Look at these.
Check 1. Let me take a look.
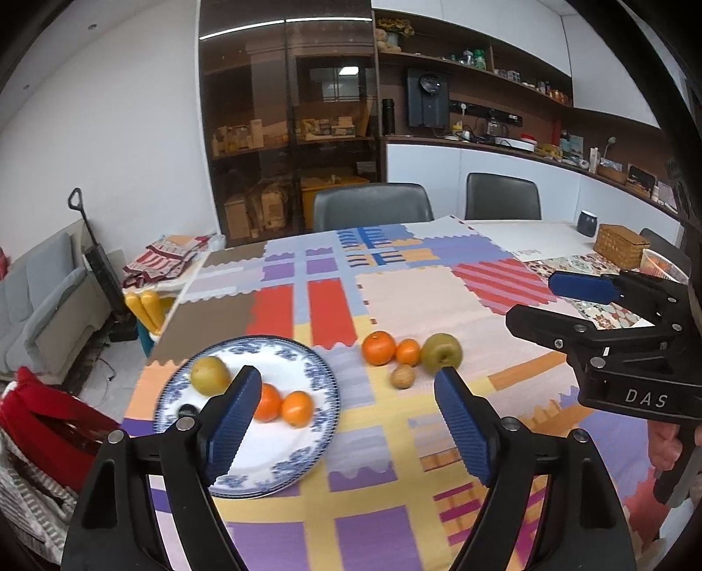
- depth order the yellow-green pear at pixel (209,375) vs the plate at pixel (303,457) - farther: the yellow-green pear
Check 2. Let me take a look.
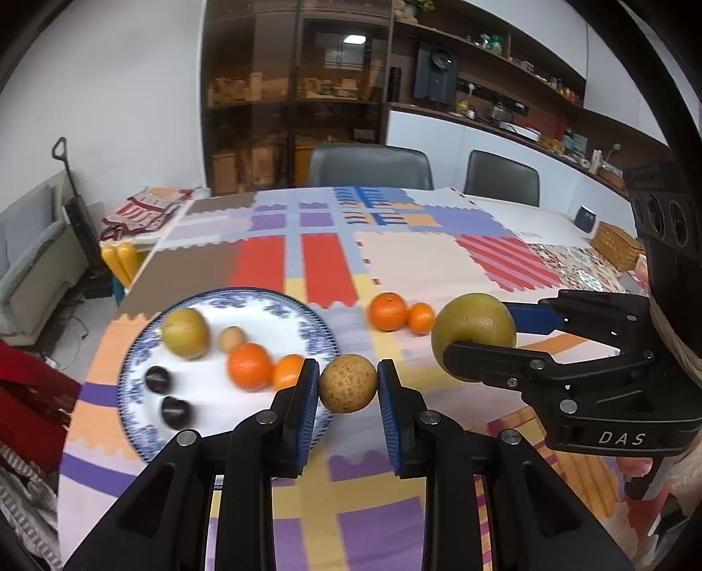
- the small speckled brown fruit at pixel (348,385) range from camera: 0.109 m
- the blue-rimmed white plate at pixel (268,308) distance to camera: 0.280 m
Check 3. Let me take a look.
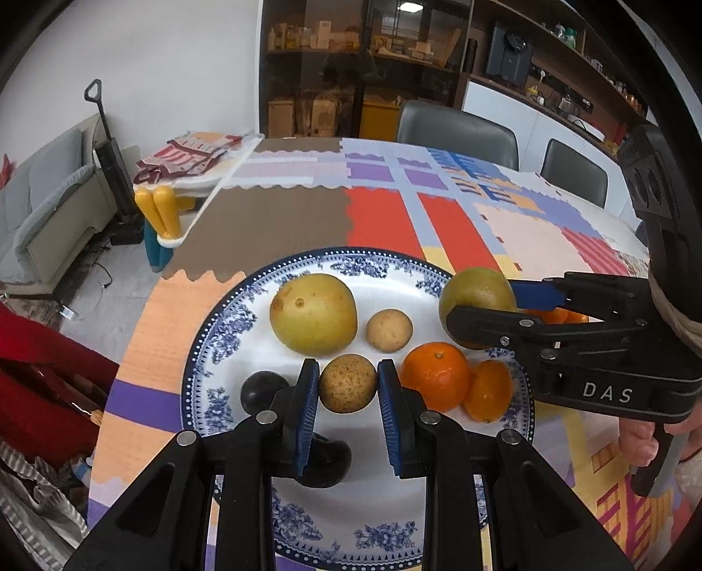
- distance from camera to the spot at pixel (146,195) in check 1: 1.260 m
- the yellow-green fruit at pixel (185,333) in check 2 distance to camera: 0.204 m
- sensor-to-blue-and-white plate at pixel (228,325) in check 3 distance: 0.159 m
